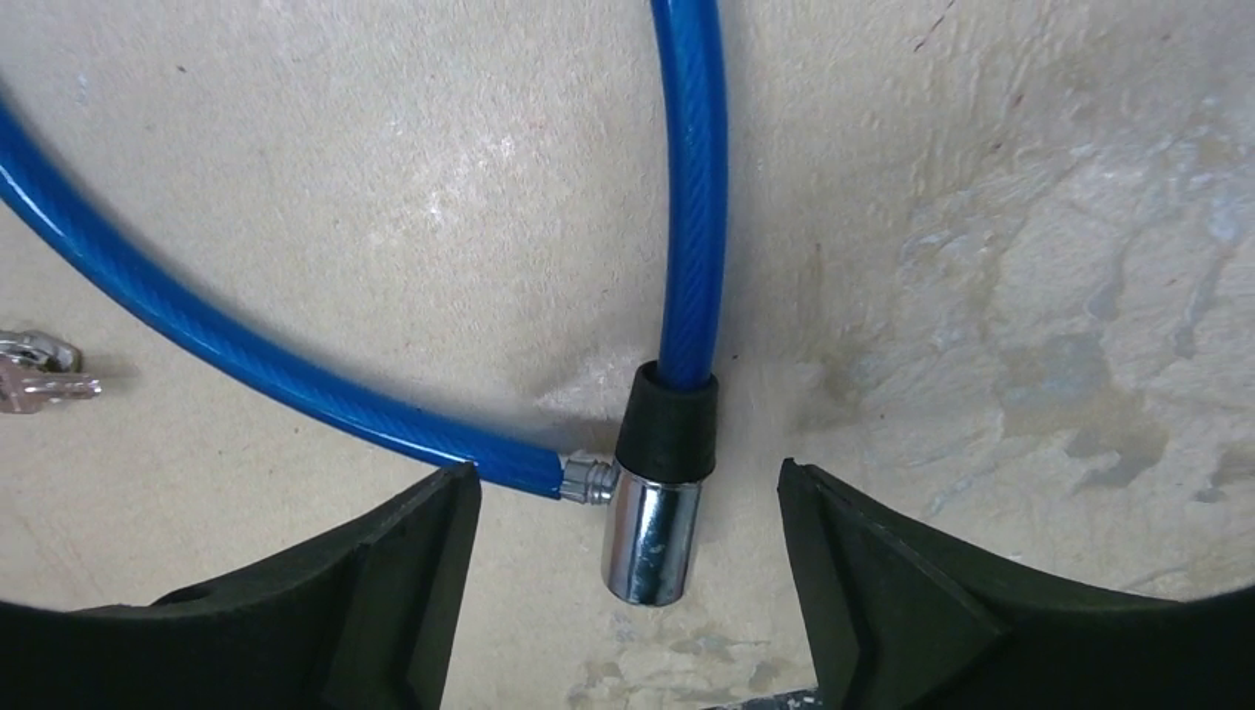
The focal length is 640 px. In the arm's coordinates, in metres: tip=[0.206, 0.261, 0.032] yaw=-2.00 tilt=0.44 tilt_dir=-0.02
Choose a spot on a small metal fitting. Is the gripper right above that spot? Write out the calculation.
Small metal fitting: pixel (589, 477)
Going straight down, the gripper lands at: (633, 504)
Gap right in the image ≈ -0.013 m
Gap up in the image ≈ 0.000 m
Image right, in the arm's axes = (cos(yaw), sin(yaw)) = (cos(-2.00), sin(-2.00)) = (-0.416, -0.909)
Image up, in the arm's axes = (-sin(yaw), cos(yaw)) = (0.909, -0.416)
Move = gap right * image right + gap up * image up = -0.013 * (-0.416, -0.909) + 0.000 * (0.909, -0.416) = (0.005, 0.012) m
Goal = tip + move = (0.206, 0.261) + (0.005, 0.012) = (0.211, 0.273) m
Length of the move = sqrt(0.005^2 + 0.012^2) = 0.013 m
Lined up (within 0.02 m)? 0.013 < 0.02, so yes
